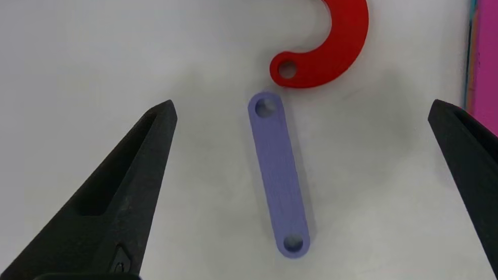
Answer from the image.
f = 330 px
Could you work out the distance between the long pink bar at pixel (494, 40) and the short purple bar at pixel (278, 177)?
125 millimetres
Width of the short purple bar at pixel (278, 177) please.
19 millimetres
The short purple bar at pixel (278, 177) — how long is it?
87 millimetres
